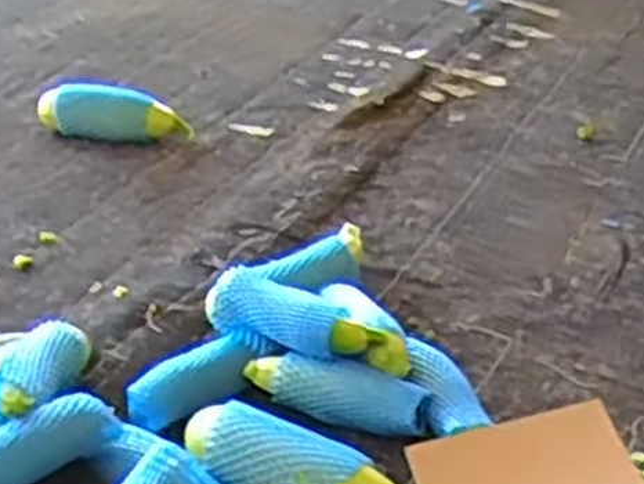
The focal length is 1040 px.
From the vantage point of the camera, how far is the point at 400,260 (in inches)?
54.71

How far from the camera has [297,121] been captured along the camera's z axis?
1.776 metres

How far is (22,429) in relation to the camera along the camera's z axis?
97.0 cm

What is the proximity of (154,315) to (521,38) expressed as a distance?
1.053m

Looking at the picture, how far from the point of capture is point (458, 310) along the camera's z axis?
129.9 centimetres

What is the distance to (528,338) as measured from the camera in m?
1.243

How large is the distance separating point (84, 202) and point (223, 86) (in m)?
0.443

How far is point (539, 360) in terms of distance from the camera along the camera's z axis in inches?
47.38

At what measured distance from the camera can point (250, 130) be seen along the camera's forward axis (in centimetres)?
174.9

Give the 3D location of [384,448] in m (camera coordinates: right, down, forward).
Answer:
(0.066, 0.215, 1.070)

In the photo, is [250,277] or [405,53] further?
[405,53]

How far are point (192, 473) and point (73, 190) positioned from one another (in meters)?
0.761

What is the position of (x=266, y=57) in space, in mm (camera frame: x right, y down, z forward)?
(-106, -350, 1996)

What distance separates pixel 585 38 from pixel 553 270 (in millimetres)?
764

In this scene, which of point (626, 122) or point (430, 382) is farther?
point (626, 122)

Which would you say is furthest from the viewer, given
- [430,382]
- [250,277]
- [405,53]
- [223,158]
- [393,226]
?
[405,53]

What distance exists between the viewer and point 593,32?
199.8cm

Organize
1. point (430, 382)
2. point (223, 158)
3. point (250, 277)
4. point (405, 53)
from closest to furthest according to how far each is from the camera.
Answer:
point (430, 382)
point (250, 277)
point (223, 158)
point (405, 53)

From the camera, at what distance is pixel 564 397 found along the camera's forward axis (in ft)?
3.773

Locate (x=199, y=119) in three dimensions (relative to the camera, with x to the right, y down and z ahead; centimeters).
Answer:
(-20.8, -20.7, 177.8)

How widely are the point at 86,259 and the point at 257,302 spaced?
1.168ft

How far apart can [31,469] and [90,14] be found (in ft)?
4.616
